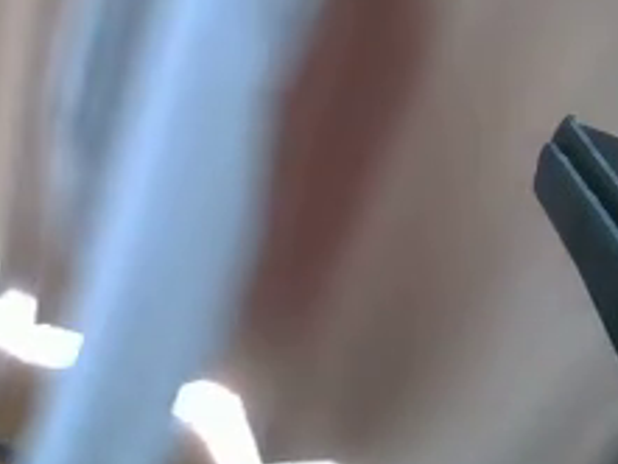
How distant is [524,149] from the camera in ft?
2.778

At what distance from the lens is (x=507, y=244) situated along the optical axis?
0.916 m

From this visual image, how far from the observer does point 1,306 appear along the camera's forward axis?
116.4 centimetres

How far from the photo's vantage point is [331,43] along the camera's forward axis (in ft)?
2.747

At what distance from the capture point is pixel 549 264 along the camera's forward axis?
3.005ft
